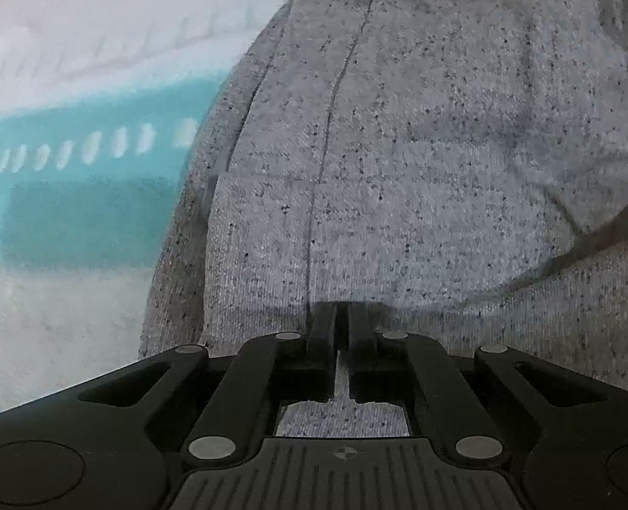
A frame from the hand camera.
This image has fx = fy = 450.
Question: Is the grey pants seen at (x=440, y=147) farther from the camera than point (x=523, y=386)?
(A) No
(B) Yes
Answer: B

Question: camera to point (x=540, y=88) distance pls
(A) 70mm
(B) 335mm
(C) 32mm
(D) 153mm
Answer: D

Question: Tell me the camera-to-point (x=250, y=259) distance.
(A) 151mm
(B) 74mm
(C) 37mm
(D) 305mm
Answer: A

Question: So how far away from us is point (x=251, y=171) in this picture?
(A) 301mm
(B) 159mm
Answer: B

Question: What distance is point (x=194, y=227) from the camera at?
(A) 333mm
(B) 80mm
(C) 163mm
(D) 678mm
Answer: C

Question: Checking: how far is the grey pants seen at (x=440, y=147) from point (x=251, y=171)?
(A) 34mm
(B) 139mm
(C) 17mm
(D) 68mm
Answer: D

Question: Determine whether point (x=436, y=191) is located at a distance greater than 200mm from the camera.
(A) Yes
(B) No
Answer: B

